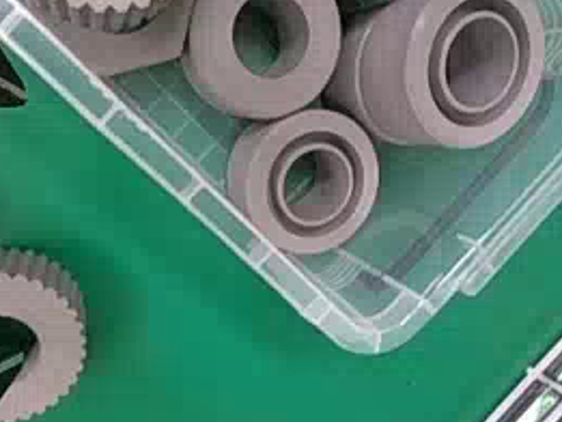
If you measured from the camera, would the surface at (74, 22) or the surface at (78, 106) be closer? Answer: the surface at (78, 106)
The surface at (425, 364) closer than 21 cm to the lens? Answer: nope
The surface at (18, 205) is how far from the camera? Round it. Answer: about 30 cm
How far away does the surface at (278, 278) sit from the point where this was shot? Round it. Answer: about 23 cm
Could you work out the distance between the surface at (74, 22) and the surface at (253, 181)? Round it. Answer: about 14 cm
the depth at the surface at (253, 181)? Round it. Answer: about 30 cm
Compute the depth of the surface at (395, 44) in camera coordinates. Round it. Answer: about 28 cm
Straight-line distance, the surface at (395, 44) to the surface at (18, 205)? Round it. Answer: about 26 cm
